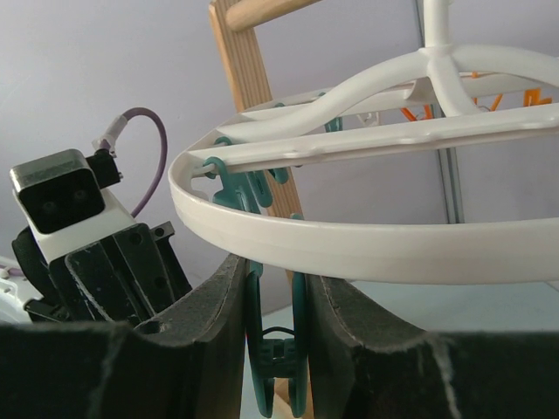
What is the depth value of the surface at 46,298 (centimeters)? 35.3 cm
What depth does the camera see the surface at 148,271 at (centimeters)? 22.8 cm
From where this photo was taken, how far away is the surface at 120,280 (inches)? 8.8 in
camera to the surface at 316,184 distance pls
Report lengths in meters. 0.808 m
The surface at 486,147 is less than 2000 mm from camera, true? Yes
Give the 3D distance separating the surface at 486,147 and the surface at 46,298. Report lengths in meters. 0.728 m
